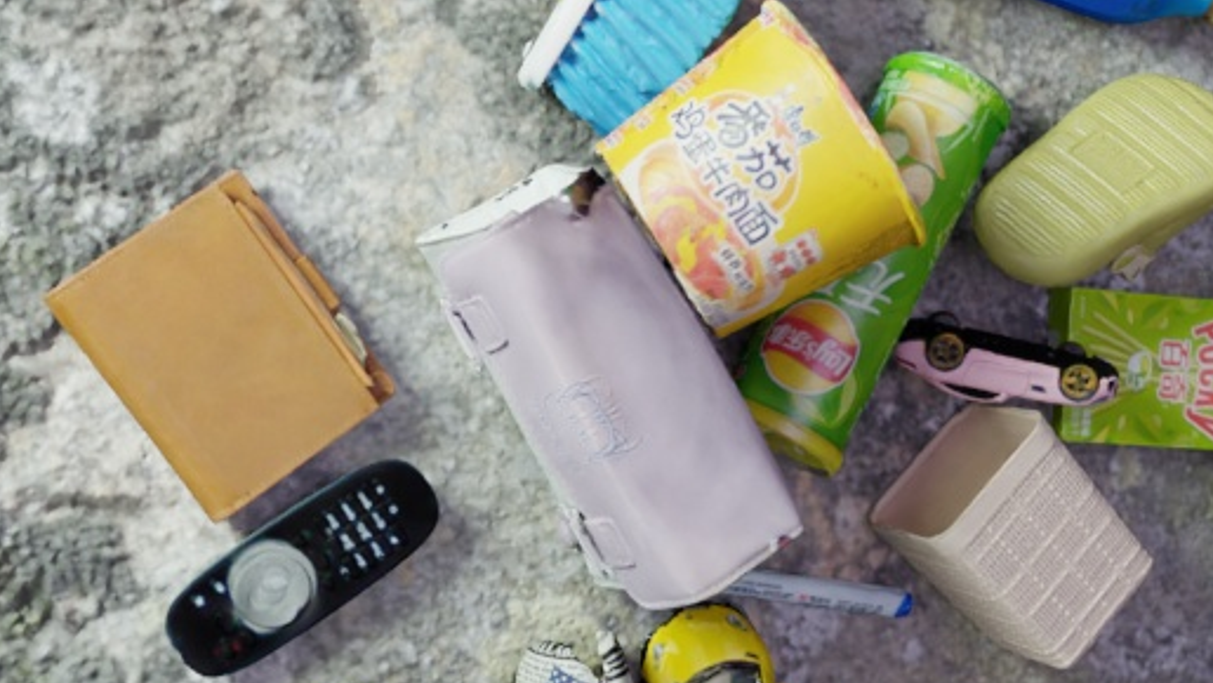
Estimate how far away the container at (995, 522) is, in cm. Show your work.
Opposite edges: (928, 441), (1115, 615)
Actual size parallel to the image plane ≈ 13.3 cm
Size in the image = √((1115 − 928)² + (615 − 441)²) = 255 px
Focal length ≈ 2160 px
Distance from the camera = focal length × actual size / size in the image = 2160 × 13.3 / 255 = 112.7 cm
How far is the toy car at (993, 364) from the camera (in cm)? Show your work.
Opposite edges: (897, 341), (1115, 396)
Actual size parallel to the image plane ≈ 11.8 cm
Size in the image = √((1115 − 897)² + (396 − 341)²) = 225 px
Distance from the camera = focal length × actual size / size in the image = 2160 × 11.8 / 225 = 113.3 cm
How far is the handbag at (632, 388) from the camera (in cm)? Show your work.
Opposite edges: (503, 192), (727, 587)
Actual size parallel to the image plane ≈ 21.3 cm
Size in the image = √((727 − 503)² + (587 − 192)²) = 454 px
Distance from the camera = focal length × actual size / size in the image = 2160 × 21.3 / 454 = 101.3 cm
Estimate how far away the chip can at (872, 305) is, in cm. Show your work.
Opposite edges: (963, 64), (773, 448)
Actual size parallel to the image plane ≈ 22.0 cm
Size in the image = √((963 − 773)² + (448 − 64)²) = 428 px
Distance from the camera = focal length × actual size / size in the image = 2160 × 22.0 / 428 = 111.0 cm
